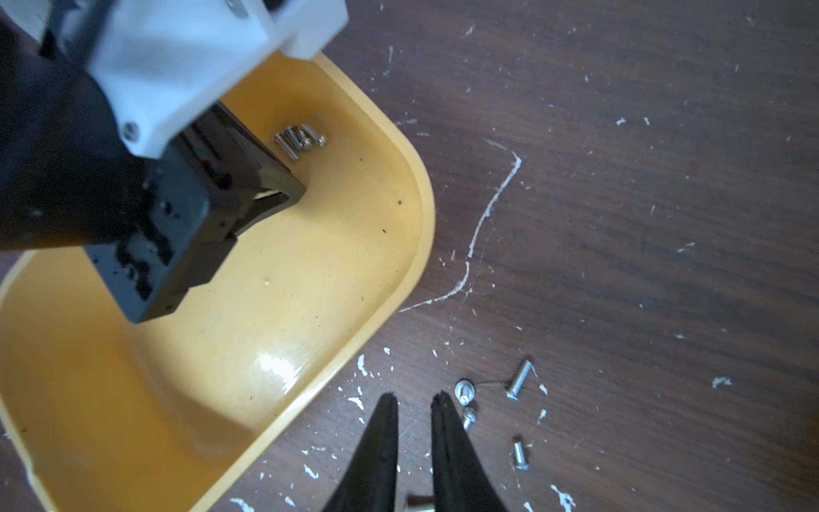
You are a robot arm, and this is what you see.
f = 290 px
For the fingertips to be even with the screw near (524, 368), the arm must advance 6 cm.
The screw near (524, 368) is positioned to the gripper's right.
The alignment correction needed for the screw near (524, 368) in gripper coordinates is 7 cm to the right and 5 cm down.
